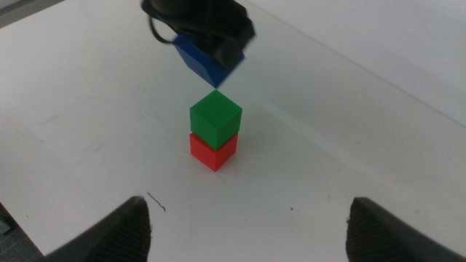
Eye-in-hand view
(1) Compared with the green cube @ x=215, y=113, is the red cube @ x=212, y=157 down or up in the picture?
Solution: Down.
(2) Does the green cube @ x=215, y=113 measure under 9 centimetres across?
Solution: Yep.
